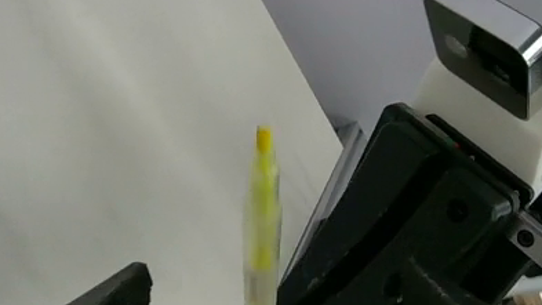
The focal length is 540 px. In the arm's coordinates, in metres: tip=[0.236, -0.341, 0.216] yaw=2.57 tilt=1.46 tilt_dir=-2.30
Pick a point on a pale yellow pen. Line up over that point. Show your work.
Pale yellow pen: pixel (262, 227)
Spot straight below the gripper: (269, 273)
Offset right in the picture: about -0.018 m
Offset up in the picture: about 0.004 m
Picture right, in the arm's axes = (cos(yaw), sin(yaw)) = (cos(2.57), sin(2.57)) = (-0.841, 0.541)
Picture up, in the arm's axes = (-sin(yaw), cos(yaw)) = (-0.541, -0.841)
Move = offset right * picture right + offset up * picture up = -0.018 * (-0.841, 0.541) + 0.004 * (-0.541, -0.841) = (0.013, -0.013) m
New position = tip + move = (0.236, -0.341) + (0.013, -0.013) = (0.249, -0.354) m
Distance to move = sqrt(0.013^2 + (-0.013)^2) = 0.018 m
Already lined up (within 0.02 m)? 0.018 < 0.02, so yes
